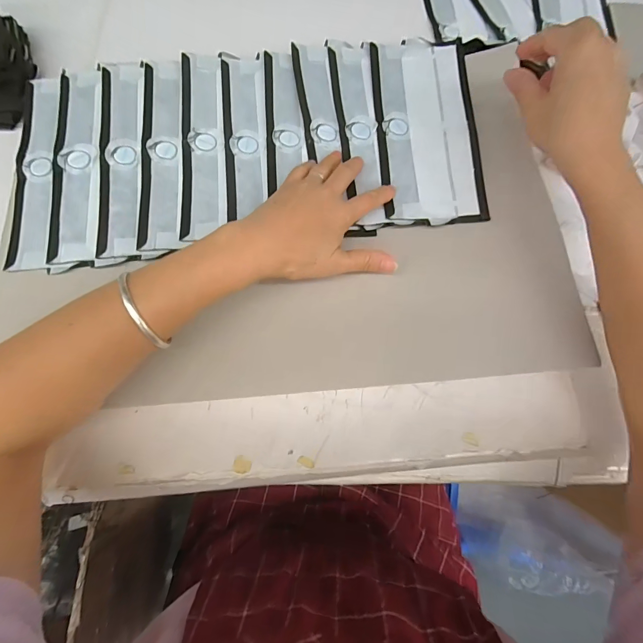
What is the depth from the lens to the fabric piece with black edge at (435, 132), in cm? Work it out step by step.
Edges: (435, 43), (435, 225)
True size across the line of sight ≈ 19.8 cm
Size in the image = 225 - 43 = 182 px
Focal length ≈ 350 px
Depth = focal length × true size / size in the image = 350 × 19.8 / 182 = 38.1 cm
